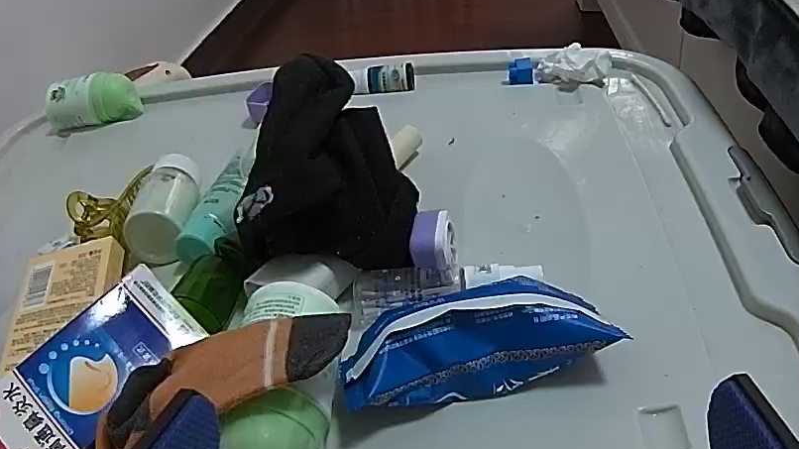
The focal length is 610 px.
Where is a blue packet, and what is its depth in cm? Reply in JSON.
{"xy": [483, 341], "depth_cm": 24.4}
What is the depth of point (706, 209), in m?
0.339
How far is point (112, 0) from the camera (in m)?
0.966
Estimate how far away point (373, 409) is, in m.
0.253
